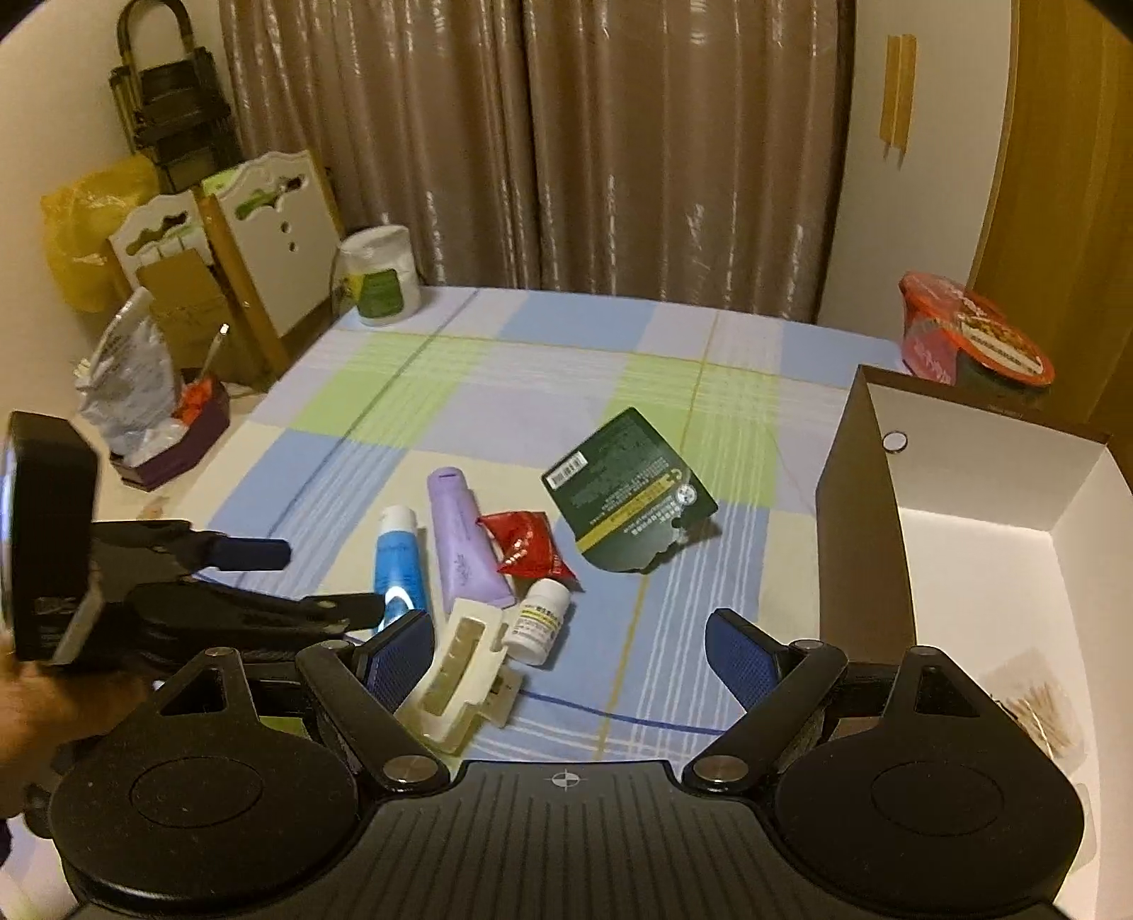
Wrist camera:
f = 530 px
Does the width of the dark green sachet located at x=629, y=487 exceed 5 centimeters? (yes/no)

Yes

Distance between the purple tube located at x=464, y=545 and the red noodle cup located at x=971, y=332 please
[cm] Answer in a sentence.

That's roughly 48.4 centimeters.

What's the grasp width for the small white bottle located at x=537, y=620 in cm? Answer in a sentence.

That'd be about 2.7 centimeters.

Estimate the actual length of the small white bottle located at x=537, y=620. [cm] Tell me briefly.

Somewhere around 5.4 centimeters.

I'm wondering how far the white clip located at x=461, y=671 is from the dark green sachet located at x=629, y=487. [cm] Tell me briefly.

Somewhere around 16.9 centimeters.

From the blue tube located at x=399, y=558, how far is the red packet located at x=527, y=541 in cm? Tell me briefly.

About 8.7 centimeters.

